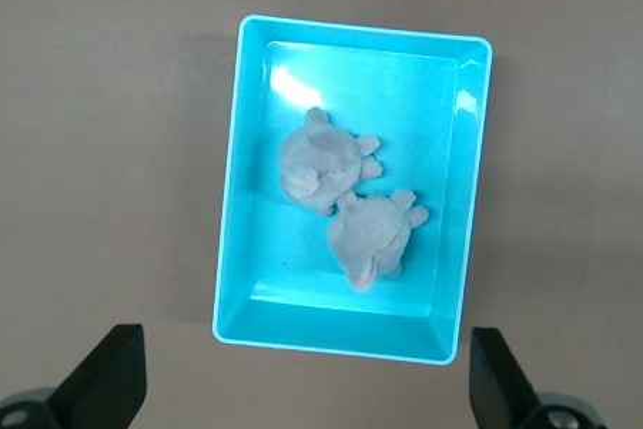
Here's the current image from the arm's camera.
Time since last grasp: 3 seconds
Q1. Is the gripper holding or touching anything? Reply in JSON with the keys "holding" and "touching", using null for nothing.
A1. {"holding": null, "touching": null}

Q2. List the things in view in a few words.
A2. Two plush toys, a tray, gripper fingers

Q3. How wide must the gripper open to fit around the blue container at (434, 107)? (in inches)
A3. 9.7 inches.

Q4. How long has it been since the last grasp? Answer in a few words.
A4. 3 seconds

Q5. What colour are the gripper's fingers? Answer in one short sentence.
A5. The gripper's fingers are black.

